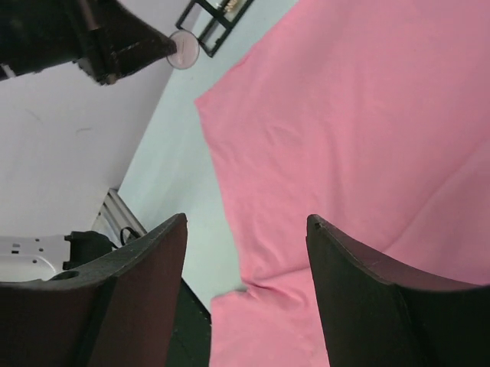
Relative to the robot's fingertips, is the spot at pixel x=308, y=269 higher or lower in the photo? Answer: Lower.
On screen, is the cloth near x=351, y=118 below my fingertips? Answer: No.
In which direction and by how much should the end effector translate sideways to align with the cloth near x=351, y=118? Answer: 122 mm right.
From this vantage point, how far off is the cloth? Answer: ~352 mm.
